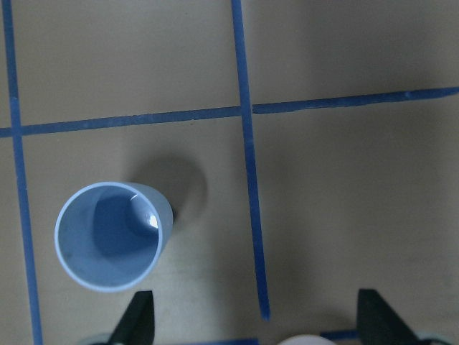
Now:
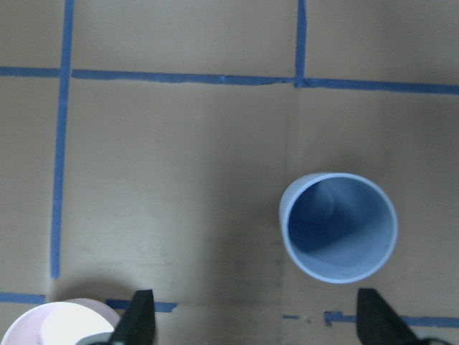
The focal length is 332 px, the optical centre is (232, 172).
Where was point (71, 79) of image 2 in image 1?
[253, 115]
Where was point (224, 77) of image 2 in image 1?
[409, 94]
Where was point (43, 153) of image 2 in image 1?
[235, 195]
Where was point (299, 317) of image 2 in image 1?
out of view
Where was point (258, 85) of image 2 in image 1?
[444, 96]
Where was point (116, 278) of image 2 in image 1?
[328, 308]
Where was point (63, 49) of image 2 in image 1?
[239, 85]
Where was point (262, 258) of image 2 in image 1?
out of view
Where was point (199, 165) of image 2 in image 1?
[395, 186]
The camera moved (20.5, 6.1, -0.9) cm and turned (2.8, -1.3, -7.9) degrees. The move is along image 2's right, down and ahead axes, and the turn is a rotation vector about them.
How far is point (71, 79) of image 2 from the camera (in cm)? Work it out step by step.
Match in image 1: (253, 115)
Lens distortion: small
Without the rotation = (253, 115) rotated by (-2.8, 1.3, 7.9) degrees = (267, 135)
Shift in x = 267 - 71 = 196 px
Pixels from centre = 267 - 232 = 35 px
Depth = (focal length * move right - pixels from centre * move ahead) / shift = (332 * 20.5 - 35 * (-0.9)) / 196 = (6806 - (-31.5)) / 196 = 6837.5 / 196 = 34.9 cm
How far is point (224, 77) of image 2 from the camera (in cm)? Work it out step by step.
Match in image 1: (409, 94)
Lens distortion: small
Without the rotation = (409, 94) rotated by (-2.8, 1.3, 7.9) degrees = (425, 136)
Shift in x = 425 - 224 = 201 px
Pixels from centre = 425 - 232 = 193 px
Depth = (focal length * move right - pixels from centre * move ahead) / shift = (332 * 20.5 - 193 * (-0.9)) / 201 = (6806 - (-173.7)) / 201 = 6979.7 / 201 = 34.7 cm
